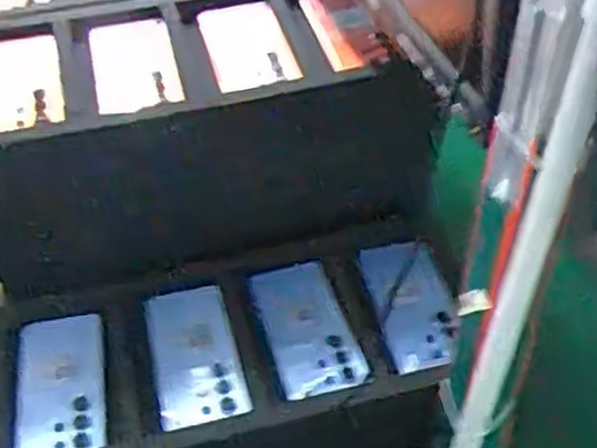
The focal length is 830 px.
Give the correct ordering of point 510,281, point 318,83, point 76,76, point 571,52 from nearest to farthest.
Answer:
1. point 571,52
2. point 510,281
3. point 318,83
4. point 76,76

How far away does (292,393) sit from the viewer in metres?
0.784

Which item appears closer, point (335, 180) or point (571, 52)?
point (571, 52)

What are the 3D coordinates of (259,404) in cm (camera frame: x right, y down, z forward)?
(-3.7, 16.9, 77.5)

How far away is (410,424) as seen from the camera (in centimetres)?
78.6

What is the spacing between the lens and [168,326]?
2.756 feet

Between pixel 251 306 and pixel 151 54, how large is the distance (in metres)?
0.296

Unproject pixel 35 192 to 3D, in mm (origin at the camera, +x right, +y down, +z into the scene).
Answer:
(-248, -30, 790)

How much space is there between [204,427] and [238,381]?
0.059m

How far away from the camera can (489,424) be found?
2.332 ft

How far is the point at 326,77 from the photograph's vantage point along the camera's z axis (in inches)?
32.20

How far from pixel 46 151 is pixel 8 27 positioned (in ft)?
0.624

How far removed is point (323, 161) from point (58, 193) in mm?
263

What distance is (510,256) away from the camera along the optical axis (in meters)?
0.580

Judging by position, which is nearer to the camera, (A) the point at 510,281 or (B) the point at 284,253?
(A) the point at 510,281

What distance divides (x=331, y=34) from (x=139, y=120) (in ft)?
0.755

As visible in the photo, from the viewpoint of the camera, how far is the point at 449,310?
33.11 inches

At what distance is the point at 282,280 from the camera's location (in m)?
0.877

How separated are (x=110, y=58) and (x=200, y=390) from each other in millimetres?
384

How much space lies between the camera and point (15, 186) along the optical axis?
0.784 m

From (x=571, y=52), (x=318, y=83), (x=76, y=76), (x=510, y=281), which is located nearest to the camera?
(x=571, y=52)

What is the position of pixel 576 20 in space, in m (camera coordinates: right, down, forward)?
(0.152, -0.112, 0.458)

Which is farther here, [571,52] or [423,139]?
[423,139]
